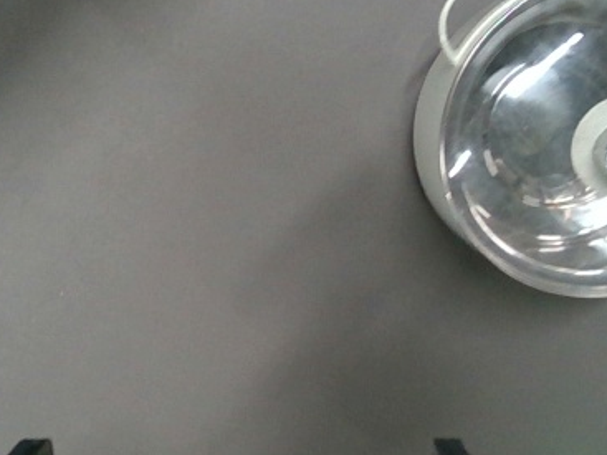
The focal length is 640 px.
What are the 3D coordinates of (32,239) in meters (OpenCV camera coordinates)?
(-0.273, 0.012, 0.631)

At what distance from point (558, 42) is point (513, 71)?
0.041m

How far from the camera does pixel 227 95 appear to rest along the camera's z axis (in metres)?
0.599

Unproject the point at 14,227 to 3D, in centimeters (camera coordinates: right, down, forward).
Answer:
(-29.1, 0.0, 62.8)

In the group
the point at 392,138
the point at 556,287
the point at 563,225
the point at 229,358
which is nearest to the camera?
the point at 556,287

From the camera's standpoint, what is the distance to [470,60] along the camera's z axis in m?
0.473

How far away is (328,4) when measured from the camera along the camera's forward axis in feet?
1.911

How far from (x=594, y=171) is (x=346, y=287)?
0.268 meters

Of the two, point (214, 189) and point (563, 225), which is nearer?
point (563, 225)

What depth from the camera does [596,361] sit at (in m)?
0.656

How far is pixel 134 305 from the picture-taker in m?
0.645

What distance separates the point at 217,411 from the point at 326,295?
6.78 inches

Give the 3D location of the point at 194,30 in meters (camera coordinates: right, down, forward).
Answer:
(-0.101, -0.181, 0.587)

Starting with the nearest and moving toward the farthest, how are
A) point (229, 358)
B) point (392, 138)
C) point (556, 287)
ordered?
point (556, 287)
point (392, 138)
point (229, 358)

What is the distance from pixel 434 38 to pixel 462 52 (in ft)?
0.393

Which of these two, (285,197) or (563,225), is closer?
(563,225)

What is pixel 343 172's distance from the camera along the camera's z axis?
0.615 meters

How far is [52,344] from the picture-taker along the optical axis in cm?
65.5

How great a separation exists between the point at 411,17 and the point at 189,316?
35.8 centimetres

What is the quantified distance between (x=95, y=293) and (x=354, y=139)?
30.3 cm

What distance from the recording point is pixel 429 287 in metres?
0.639

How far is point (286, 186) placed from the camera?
0.618 m

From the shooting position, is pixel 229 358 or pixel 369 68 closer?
pixel 369 68
